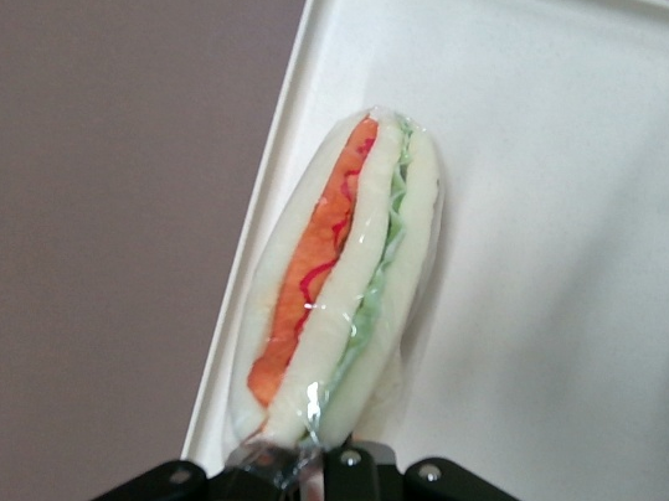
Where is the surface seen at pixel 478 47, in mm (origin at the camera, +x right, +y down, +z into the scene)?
(67, -94, 219)

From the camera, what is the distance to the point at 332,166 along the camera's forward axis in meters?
0.171

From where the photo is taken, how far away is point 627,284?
21.9cm

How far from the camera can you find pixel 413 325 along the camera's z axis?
242 millimetres

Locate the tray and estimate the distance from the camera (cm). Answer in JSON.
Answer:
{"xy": [571, 202], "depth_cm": 21.9}

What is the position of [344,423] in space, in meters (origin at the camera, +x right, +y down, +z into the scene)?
(0.003, 0.046, 0.127)

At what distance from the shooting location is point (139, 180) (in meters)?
0.264

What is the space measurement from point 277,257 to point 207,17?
0.157 meters

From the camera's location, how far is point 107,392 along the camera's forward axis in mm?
286

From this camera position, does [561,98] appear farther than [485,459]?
No

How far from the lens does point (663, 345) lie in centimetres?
21.9

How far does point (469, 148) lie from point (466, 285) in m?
0.067

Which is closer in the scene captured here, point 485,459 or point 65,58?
point 485,459

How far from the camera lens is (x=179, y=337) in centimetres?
27.1

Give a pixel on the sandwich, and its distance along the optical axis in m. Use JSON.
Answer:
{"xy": [340, 279], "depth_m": 0.143}

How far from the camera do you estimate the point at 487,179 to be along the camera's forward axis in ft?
0.741

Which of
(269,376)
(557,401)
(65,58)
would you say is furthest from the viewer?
(65,58)

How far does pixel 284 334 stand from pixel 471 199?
0.428 feet

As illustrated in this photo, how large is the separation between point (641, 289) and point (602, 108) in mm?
86
